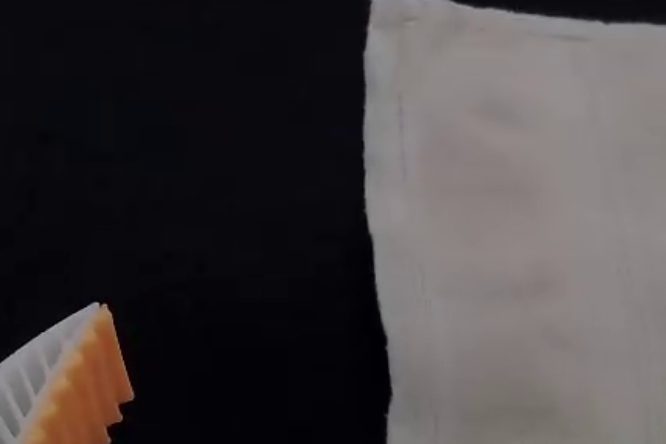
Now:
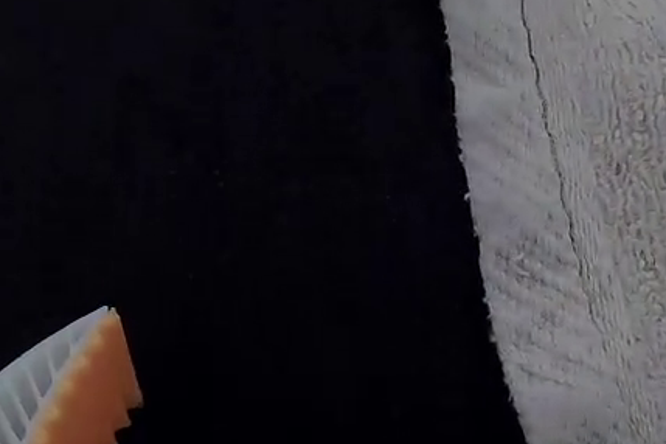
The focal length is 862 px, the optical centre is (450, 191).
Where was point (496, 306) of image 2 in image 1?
[371, 207]
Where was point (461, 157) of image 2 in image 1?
[365, 146]
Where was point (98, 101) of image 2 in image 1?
[206, 100]
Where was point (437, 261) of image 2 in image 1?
[349, 186]
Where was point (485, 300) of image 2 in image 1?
[367, 204]
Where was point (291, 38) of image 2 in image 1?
[297, 87]
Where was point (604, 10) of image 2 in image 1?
[440, 92]
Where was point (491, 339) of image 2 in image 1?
[368, 220]
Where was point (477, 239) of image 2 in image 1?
[367, 180]
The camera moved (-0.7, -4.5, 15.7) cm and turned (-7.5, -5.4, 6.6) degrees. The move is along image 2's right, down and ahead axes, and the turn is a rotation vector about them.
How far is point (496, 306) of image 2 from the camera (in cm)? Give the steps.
Match in image 1: (371, 207)
Lens distortion: small
Without the rotation = (371, 207) rotated by (7.5, 5.4, -6.6) degrees = (448, 98)
Disparity in y = 98 − 306 = -208 px
Pixels from centre = 98 − 191 = -93 px
Depth = (focal length × move down − pixels from centre × move ahead) ÷ disparity = (862 × (-4.5) − (-93) × 15.7) ÷ (-208) = (-3879 − (-1460.1)) ÷ (-208) = -2418.9 ÷ (-208) = 11.6 cm
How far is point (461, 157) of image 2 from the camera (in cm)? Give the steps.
Match in image 1: (365, 146)
Lens distortion: small
Without the rotation = (365, 146) rotated by (7.5, 5.4, -6.6) degrees = (435, 38)
Disparity in y = 38 − 157 = -119 px
Pixels from centre = 38 − 191 = -153 px
Depth = (focal length × move down − pixels from centre × move ahead) ÷ disparity = (862 × (-4.5) − (-153) × 15.7) ÷ (-119) = (-3879 − (-2402.1)) ÷ (-119) = -1476.9 ÷ (-119) = 12.4 cm
